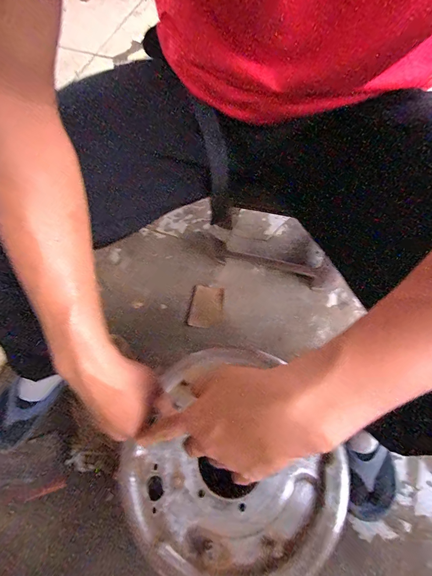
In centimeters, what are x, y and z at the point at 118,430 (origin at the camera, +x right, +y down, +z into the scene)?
(-9.5, 14.0, 28.7)

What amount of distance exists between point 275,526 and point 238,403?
28.7cm

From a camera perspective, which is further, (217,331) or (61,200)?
(217,331)

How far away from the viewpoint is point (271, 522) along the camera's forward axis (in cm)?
37.1

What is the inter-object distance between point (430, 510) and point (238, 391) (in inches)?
23.13

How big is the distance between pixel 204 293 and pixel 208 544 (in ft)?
1.519

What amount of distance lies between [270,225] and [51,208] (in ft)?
1.993

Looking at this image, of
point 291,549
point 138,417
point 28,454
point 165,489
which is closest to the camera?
point 138,417

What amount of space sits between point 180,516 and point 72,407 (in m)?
0.326

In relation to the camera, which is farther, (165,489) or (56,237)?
(165,489)

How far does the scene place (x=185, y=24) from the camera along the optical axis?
0.255m

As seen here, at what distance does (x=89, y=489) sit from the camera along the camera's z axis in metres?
0.552

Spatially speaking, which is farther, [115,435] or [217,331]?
[217,331]

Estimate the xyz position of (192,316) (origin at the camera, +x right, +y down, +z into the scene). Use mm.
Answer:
(-56, 67, 686)

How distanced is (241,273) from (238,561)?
523 mm

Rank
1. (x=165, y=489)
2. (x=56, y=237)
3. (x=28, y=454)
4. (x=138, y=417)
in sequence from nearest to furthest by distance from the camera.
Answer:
1. (x=56, y=237)
2. (x=138, y=417)
3. (x=165, y=489)
4. (x=28, y=454)

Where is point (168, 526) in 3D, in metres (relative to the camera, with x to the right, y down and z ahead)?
(-0.062, 0.308, 0.378)

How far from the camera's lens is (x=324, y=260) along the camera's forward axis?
2.303ft

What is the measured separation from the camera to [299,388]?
0.168m

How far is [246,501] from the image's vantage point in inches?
15.20

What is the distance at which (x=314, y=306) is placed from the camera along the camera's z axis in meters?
0.680

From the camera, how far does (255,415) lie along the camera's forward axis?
0.177 m

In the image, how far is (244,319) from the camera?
2.244 feet
